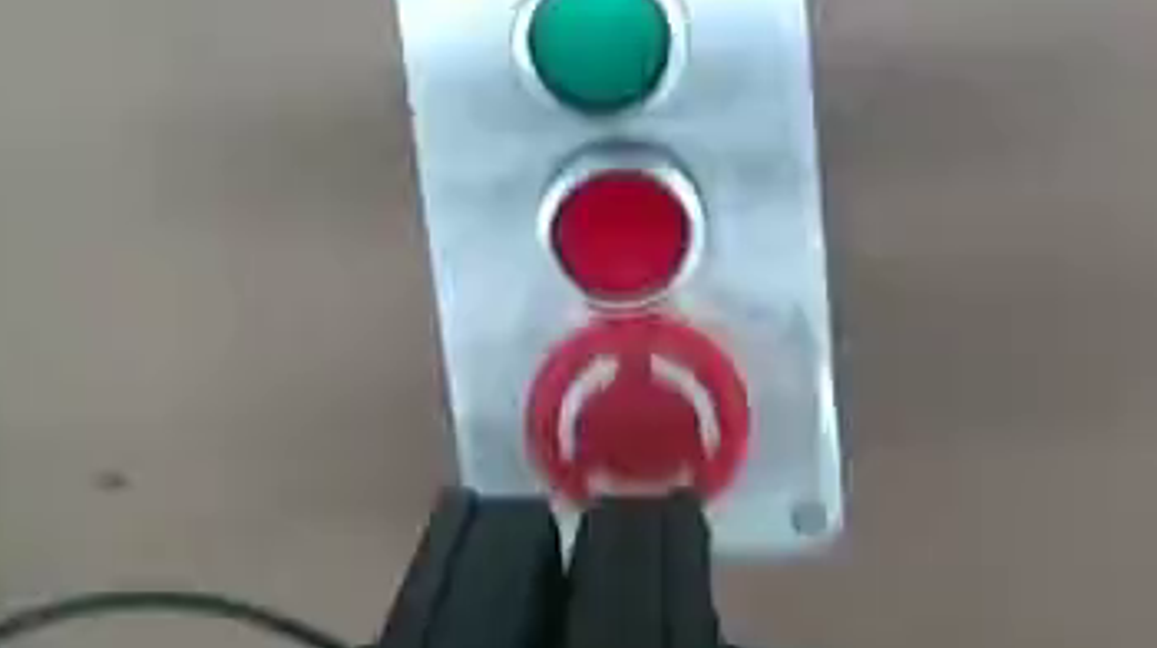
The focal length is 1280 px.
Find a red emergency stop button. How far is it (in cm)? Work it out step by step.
Location: (636, 408)
Endpoints: (526, 414), (743, 403)
Apparent size = sqrt((743 - 526)^2 + (414 - 403)^2) = 217 px
Actual size: about 3.7 cm
Distance from the camera = focal length * actual size / apparent size = 1280 * 3.7 / 217 = 21.8 cm
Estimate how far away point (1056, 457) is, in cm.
31.0
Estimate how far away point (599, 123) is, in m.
0.22
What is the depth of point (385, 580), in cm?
31.9
